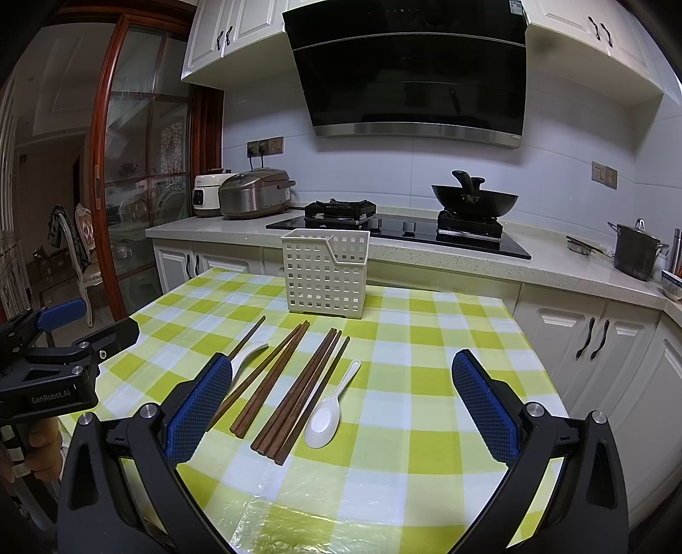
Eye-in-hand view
### Depth reading at the spot at pixel (171, 410) (cm)? Answer in JSON.
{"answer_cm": 6.5}

### Measure how much further back the spot at pixel (564, 230) is relative to the spot at pixel (293, 265). (in cm) Answer in JSON.
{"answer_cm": 40.4}

### I'd like the distance from the camera to the spot at pixel (393, 350). (in cm) Answer in JSON.
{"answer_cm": 39.3}

### How far is the spot at pixel (468, 252) from me, looking through this camera (cm)? Answer in JSON.
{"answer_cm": 58.6}

### depth of the spot at pixel (255, 104)
(in cm) Answer in JSON.
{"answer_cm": 121.1}

